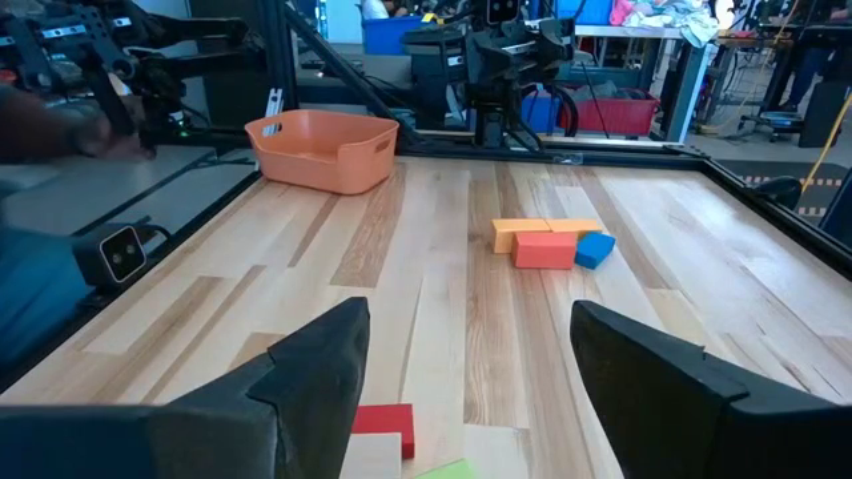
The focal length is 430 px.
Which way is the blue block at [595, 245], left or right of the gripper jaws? right
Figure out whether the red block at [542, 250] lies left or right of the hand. right
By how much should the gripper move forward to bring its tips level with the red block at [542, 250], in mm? 323 mm
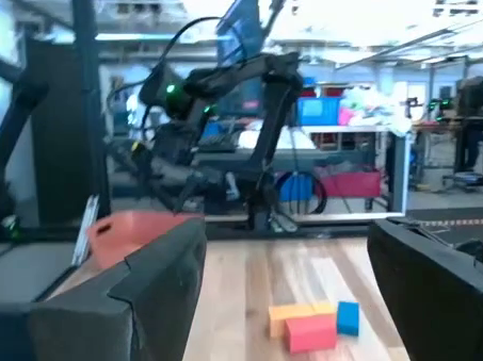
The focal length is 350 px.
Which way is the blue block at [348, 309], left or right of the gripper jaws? right
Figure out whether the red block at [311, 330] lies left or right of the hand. right
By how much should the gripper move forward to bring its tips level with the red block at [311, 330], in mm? 240 mm
